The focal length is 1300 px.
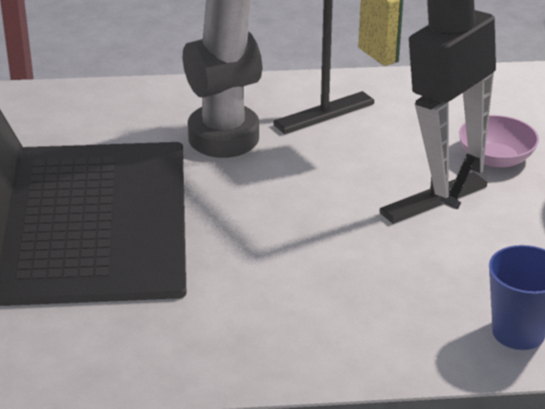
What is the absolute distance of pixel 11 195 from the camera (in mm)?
1715

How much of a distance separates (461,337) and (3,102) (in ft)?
2.673

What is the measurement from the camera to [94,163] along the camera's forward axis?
70.33 inches

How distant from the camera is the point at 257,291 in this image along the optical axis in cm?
158.1

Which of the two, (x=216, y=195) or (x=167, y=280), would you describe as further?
(x=216, y=195)

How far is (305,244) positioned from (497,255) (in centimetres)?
27.5

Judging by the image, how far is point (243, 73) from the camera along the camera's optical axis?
176.7 centimetres

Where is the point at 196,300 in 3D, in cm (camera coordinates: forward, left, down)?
(156.6, 9.1, 11.6)

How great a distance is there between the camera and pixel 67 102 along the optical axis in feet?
6.378

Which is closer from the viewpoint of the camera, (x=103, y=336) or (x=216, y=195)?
(x=103, y=336)

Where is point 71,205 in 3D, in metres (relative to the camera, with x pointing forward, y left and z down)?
(1.706, 0.263, 0.002)

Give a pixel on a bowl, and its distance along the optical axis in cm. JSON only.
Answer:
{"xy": [505, 141], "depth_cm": 184.8}

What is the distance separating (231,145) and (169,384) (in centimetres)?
46.1

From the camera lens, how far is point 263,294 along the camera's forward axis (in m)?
1.576

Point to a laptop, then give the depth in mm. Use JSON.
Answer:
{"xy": [49, 201], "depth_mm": 1712}

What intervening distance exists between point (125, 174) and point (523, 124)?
563mm

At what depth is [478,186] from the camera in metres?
1.752

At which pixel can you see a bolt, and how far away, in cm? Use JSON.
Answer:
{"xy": [459, 183], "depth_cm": 134.0}

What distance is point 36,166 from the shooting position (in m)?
1.781
